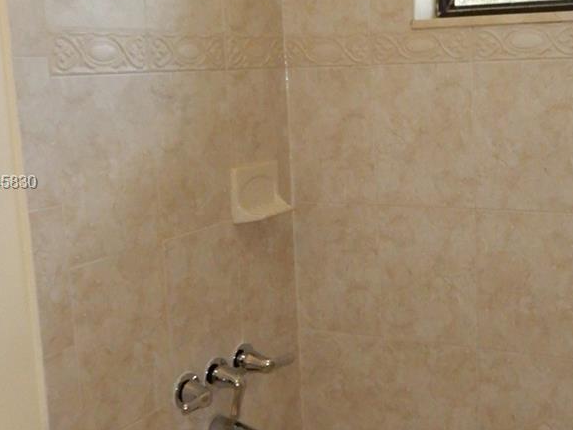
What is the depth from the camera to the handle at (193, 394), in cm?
174.2
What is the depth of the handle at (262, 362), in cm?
195.9
